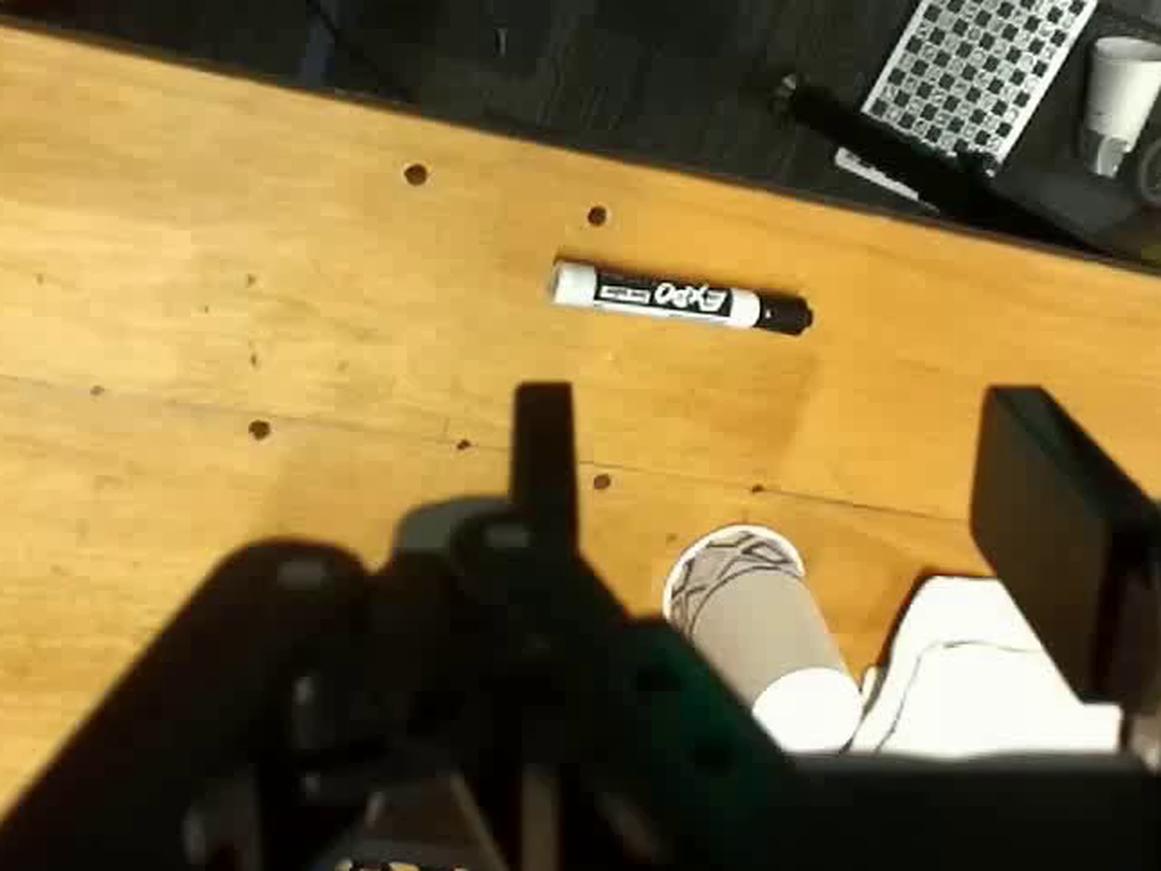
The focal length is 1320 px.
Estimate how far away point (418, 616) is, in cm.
11.9
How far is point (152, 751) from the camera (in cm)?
9.3
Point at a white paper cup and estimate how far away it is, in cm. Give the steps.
Pixel: (740, 603)
Edge pixels: (694, 541), (855, 723)
Size in pixels = sqrt((855 - 694)^2 + (723 - 541)^2) = 243 px
Actual size: about 11.1 cm
Distance = focal length * actual size / size in pixels = 1320 * 11.1 / 243 = 60.3 cm
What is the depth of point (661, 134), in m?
1.456
